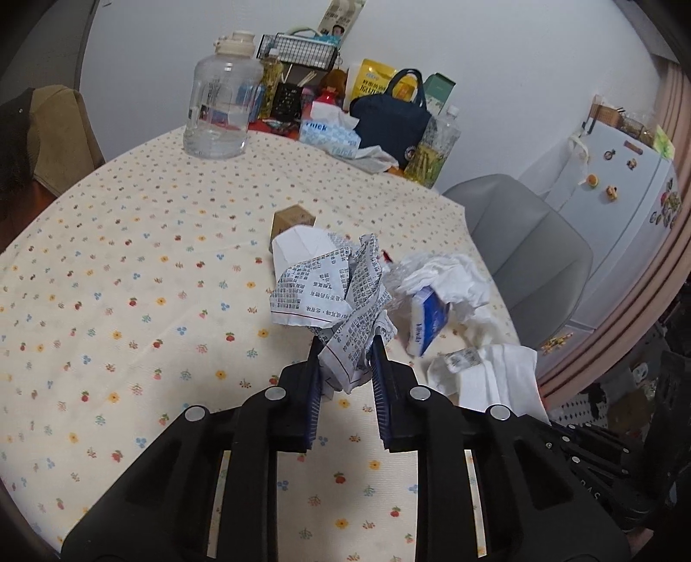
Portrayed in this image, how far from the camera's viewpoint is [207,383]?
0.147 metres

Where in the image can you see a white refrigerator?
(622,202)

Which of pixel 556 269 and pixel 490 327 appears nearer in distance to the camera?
pixel 490 327

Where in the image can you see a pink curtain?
(673, 108)

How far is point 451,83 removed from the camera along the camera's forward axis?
0.711 m

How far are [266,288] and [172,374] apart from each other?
110mm

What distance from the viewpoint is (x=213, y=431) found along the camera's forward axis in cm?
6.0

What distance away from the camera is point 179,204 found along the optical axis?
26.5 centimetres

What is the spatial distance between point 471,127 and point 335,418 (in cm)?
113.7

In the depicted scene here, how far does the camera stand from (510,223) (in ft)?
2.006

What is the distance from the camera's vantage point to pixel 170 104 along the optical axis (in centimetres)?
78.5

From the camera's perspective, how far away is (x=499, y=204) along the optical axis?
628mm

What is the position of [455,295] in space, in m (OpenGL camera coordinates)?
(0.090, -0.015, -0.204)

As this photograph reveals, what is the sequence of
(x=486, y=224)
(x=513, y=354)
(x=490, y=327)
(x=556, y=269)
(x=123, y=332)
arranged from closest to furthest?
(x=123, y=332), (x=513, y=354), (x=490, y=327), (x=556, y=269), (x=486, y=224)

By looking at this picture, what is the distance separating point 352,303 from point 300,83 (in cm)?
86.0

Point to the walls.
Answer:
(496, 56)

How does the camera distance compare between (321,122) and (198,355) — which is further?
(321,122)

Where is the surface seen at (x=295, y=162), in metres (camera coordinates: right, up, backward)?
(-0.093, 0.213, -0.459)

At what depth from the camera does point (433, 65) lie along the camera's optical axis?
724 millimetres

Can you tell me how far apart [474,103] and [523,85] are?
0.901ft
